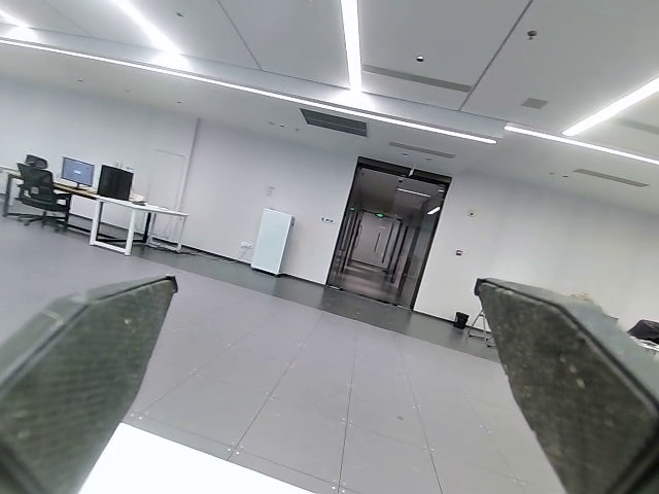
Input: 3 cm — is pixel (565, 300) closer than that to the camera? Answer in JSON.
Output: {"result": false}
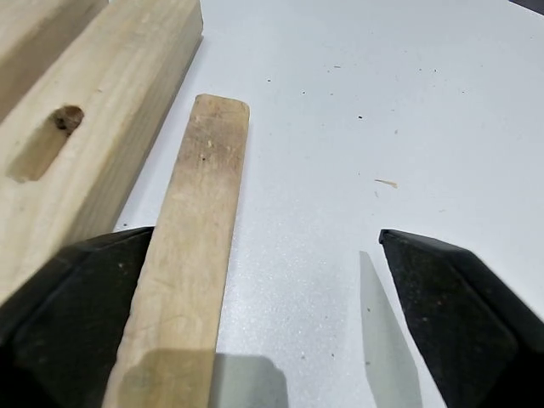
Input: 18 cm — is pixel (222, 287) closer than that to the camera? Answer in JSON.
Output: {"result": true}
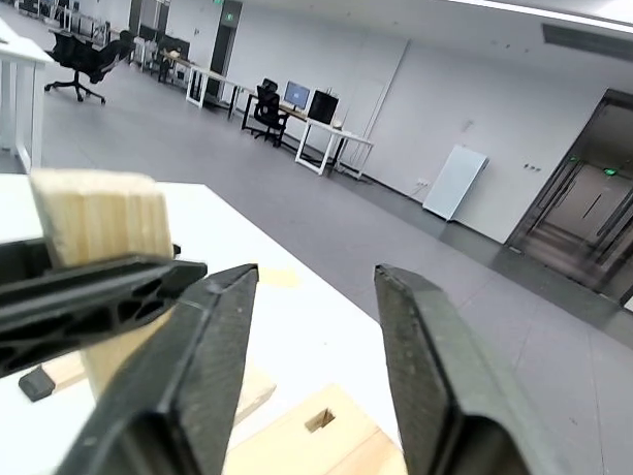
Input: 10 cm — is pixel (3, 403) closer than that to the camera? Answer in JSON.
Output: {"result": false}
